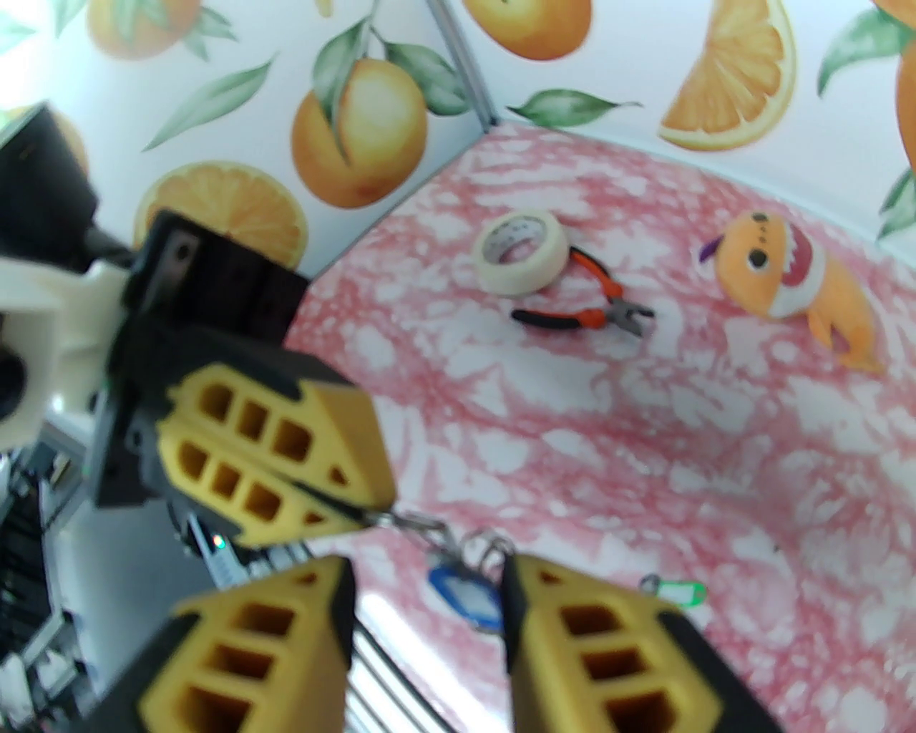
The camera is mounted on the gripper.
Taking horizontal pixel position as a number rising toward the right, does the tape roll score lower than the plush toy?
Answer: yes
In a copy of this image mirrored top-to-bottom, is the plush toy to the left or right of the tape roll?
Answer: right
When painting this scene from back to front, would the tape roll be painted after the plush toy?
Answer: no
